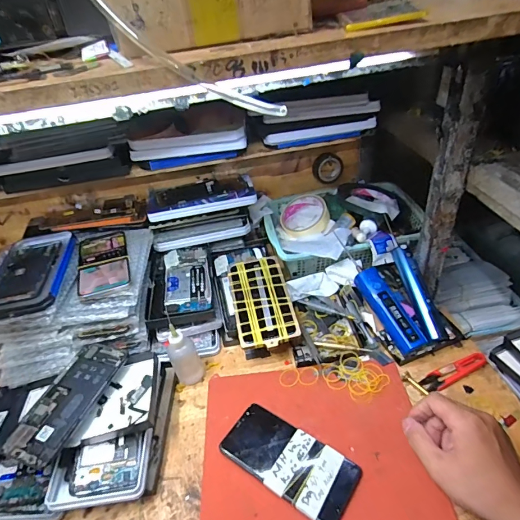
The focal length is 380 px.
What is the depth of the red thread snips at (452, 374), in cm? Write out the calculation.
Endpoints: (421, 387), (485, 356)
Actual size ≈ 9.3 cm
Size in the image = √((485 − 421)² + (387 − 356)²) = 71 px
Depth = focal length × actual size / size in the image = 380 × 9.3 / 71 = 49.8 cm
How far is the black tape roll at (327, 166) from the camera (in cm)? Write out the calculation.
Endpoints: (312, 168), (343, 168)
Actual size ≈ 6.1 cm
Size in the image = 343 − 312 = 31 px
Depth = focal length × actual size / size in the image = 380 × 6.1 / 31 = 74.8 cm
